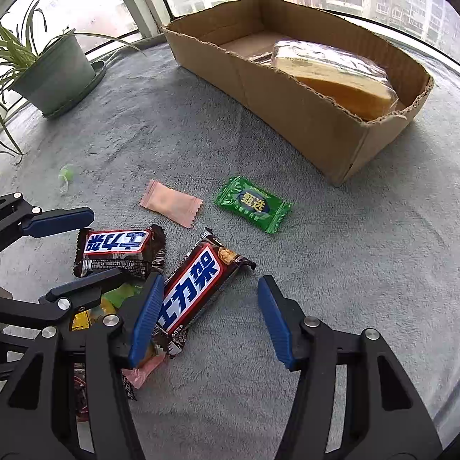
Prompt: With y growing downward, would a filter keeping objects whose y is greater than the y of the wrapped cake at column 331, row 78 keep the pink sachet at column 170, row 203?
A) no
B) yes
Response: B)

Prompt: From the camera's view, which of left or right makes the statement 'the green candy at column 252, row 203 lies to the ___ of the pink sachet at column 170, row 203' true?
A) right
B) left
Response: A)

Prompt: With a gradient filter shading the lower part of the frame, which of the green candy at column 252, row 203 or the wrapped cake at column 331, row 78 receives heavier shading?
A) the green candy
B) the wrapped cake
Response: A)

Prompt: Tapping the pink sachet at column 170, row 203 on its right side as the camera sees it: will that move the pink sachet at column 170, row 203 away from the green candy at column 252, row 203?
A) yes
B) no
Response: A)

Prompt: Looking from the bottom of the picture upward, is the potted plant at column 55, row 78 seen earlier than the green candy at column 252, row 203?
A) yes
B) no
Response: B)

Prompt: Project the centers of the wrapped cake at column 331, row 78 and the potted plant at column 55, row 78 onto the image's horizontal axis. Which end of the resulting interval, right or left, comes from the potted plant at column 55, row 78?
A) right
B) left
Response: B)

